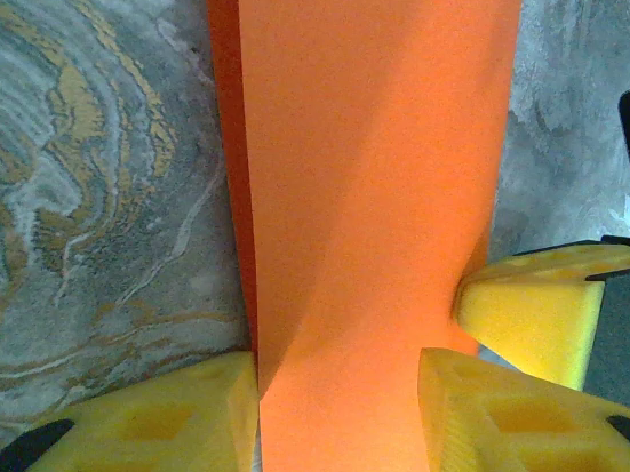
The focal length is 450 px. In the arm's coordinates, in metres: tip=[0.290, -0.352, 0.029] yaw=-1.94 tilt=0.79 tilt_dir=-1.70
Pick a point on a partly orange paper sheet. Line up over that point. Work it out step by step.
Partly orange paper sheet: pixel (379, 36)
Going straight down, the gripper lands at: (297, 349)
Offset right in the picture ≈ 0.022 m
Offset up in the picture ≈ 0.068 m
Picture right, in the arm's axes = (cos(yaw), sin(yaw)) = (cos(-1.94), sin(-1.94)) = (-0.361, -0.933)
Picture up, in the arm's axes = (-sin(yaw), cos(yaw)) = (0.933, -0.361)
Move = offset right · picture right + offset up · picture up = 0.022 · (-0.361, -0.933) + 0.068 · (0.933, -0.361) = (0.056, -0.045) m
Target = tip + move = (0.290, -0.352) + (0.056, -0.045) = (0.346, -0.397) m
Length of the move = √(0.056² + (-0.045)²) = 0.072 m
Already lined up (within 0.02 m)? 0.072 ≥ 0.02, so no
